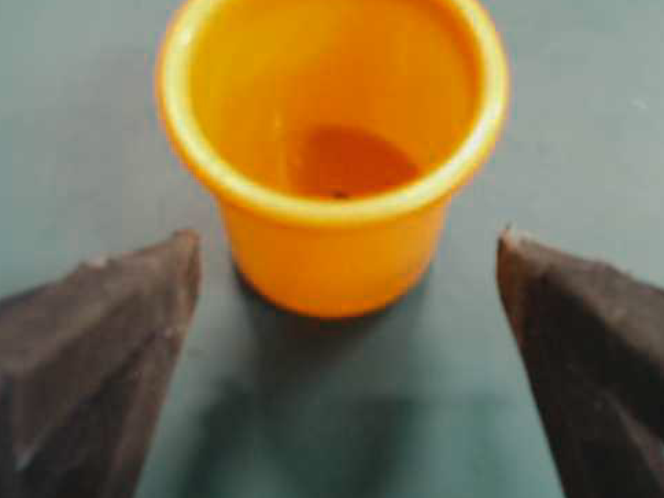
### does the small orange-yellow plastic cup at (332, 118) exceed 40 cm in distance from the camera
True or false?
false

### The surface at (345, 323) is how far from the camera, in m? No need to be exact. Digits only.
0.18

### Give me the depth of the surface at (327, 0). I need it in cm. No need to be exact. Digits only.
16

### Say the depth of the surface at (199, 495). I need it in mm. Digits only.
167

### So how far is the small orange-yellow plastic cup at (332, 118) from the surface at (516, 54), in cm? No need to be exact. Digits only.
6

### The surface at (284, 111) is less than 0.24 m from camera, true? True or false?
true

